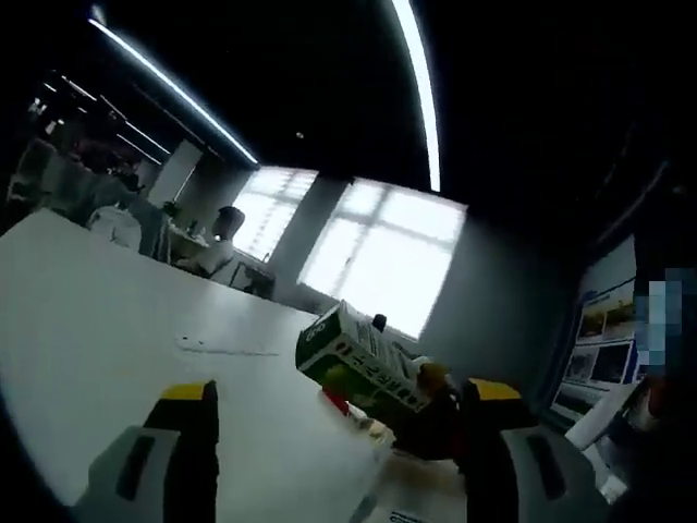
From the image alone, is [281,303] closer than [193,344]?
No

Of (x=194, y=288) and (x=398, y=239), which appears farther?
(x=398, y=239)

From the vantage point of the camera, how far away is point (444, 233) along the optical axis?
8.369ft

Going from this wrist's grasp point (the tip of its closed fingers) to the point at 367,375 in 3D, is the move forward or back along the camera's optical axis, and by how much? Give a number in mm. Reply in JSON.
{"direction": "forward", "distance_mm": 38}

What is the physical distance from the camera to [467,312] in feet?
7.163

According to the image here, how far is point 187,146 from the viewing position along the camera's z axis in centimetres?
399.0

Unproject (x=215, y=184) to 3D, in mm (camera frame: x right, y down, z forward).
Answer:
(-3090, -2159, 4536)

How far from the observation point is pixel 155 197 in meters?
3.718

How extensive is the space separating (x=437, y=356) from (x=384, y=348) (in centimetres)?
232.6

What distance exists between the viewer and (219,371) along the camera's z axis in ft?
1.079

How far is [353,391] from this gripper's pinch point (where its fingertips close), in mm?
63

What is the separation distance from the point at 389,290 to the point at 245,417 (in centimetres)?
245.6

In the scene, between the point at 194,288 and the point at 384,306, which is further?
the point at 384,306

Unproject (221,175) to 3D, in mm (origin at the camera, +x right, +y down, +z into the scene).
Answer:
(-2958, -2383, 4571)

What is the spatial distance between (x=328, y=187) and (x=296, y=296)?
1703 millimetres

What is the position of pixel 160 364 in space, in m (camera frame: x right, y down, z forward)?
(-0.266, 0.127, 0.234)

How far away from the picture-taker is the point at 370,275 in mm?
2762

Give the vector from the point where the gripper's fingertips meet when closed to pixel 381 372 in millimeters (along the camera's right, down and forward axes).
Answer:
(29, 21, 37)

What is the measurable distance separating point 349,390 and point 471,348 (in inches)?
93.32

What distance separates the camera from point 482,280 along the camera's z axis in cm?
220.5

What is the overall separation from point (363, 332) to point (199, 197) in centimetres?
593.6

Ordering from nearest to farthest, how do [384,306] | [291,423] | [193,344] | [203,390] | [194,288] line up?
[203,390] < [291,423] < [193,344] < [194,288] < [384,306]

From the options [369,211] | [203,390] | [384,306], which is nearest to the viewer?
[203,390]

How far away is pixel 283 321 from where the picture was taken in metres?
0.988

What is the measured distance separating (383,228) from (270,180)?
253.7cm

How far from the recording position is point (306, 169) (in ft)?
12.025

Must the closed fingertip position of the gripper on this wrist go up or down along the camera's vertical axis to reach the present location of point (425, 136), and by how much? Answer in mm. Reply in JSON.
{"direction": "up", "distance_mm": 1322}
